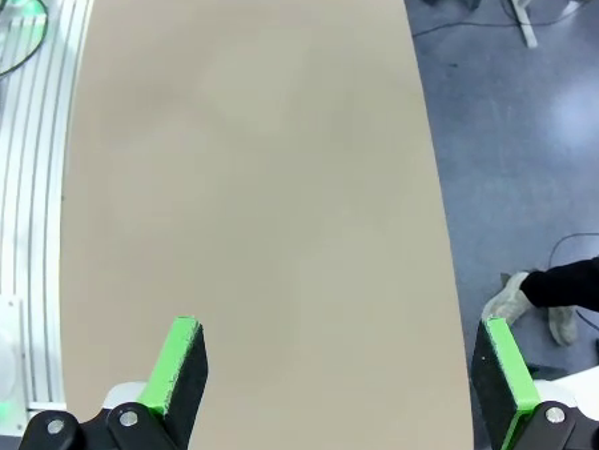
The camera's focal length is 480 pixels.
> Is it pixel (x=514, y=69) or pixel (x=337, y=277) that's closer to the camera?
pixel (x=337, y=277)
> At what distance from the camera does pixel (x=553, y=192) appear? Roughly is fine.
approximately 194 centimeters
> I wonder if pixel (x=7, y=364) is further away from the camera than pixel (x=511, y=65).
no
> distance from camera to pixel (x=438, y=60)? Roughly is fine.
approximately 200 centimeters
> I want to know how far pixel (x=266, y=448) is from the camera. Roughly is fine.
approximately 63 centimeters
> Please give distance of pixel (x=514, y=69) from pixel (x=438, y=60). Roughly is fine.
approximately 43 centimeters
